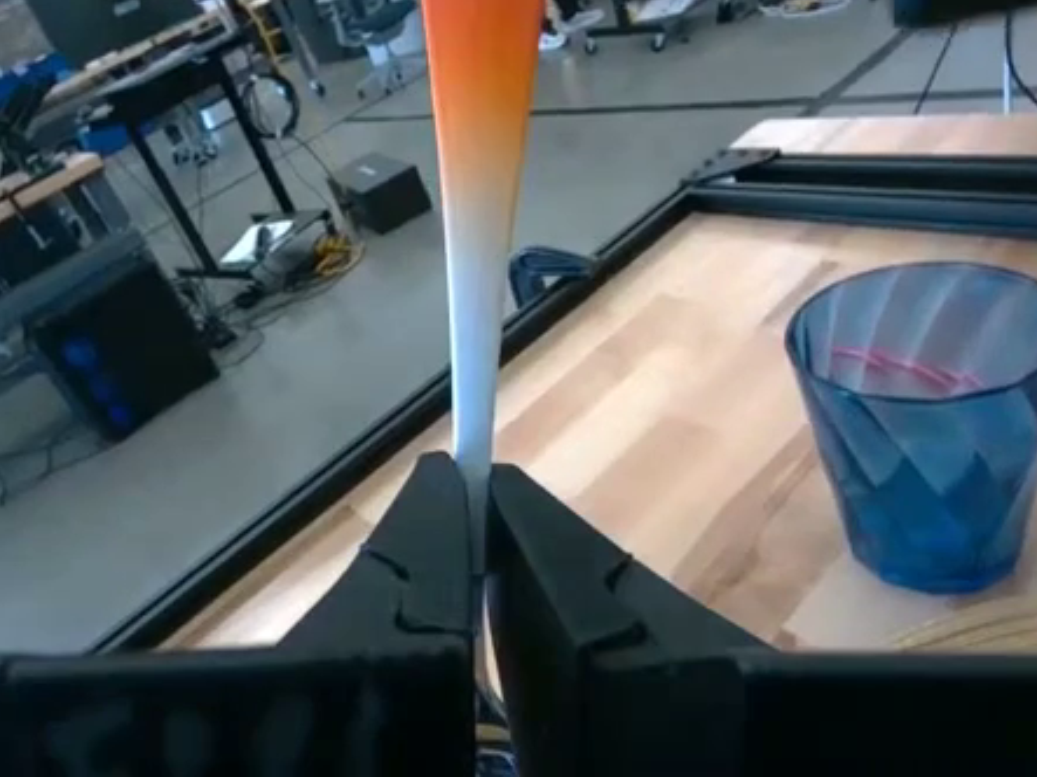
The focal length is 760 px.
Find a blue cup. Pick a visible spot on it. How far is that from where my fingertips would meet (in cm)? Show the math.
Where the fingertips would meet: at (484, 495), depth ≈ 11.0 cm
Blue cup: at (935, 413), depth ≈ 25.3 cm
Ahead = object depth - fingertip depth = 25.3 - 11.0 = 14.3 cm
Right of the fingertips ≈ 16.5 cm
Down from the fingertips ≈ -0.2 cm
Total distance = √(ahead² + right² + down²) = √(14.3² + 16.5² + (-0.2)²) = 21.8 cm
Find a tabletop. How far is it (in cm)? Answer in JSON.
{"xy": [689, 406], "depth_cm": 45.9}
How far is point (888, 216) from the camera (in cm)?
53.0
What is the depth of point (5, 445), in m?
3.045
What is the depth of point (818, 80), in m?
3.020
